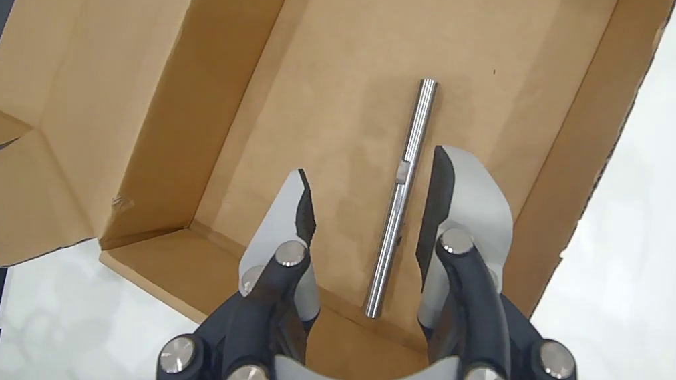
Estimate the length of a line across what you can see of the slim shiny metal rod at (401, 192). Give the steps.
Real size ≈ 15.1 cm
Edge pixels: (371, 318), (429, 79)
Apparent size = √((429 − 371)² + (318 − 79)²) = 246 px
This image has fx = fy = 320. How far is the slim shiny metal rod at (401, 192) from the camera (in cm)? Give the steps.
Distance = focal length × real size ÷ apparent size = 320 × 15.1 ÷ 246 = 19.6 cm
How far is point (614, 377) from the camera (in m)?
0.191
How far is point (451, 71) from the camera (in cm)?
21.2
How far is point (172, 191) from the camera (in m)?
0.205
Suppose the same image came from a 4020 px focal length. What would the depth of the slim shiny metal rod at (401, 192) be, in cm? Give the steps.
Distance = focal length × real size ÷ apparent size = 4020 × 15.1 ÷ 246 = 246.8 cm
